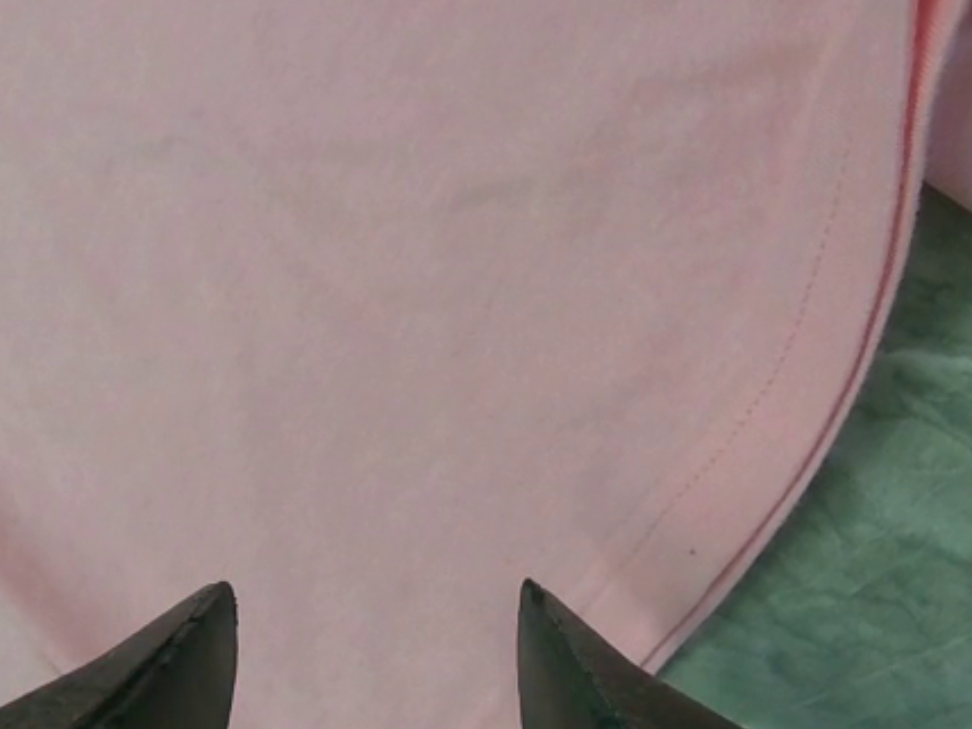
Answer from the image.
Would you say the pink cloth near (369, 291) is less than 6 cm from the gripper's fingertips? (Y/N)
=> N
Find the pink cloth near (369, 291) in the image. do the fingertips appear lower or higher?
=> lower
